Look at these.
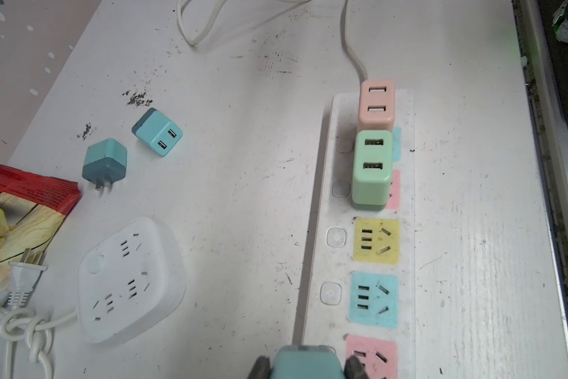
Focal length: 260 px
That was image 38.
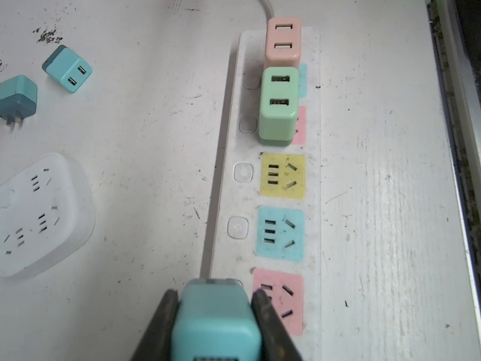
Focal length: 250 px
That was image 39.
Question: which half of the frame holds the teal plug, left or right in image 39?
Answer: left

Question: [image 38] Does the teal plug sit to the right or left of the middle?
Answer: left

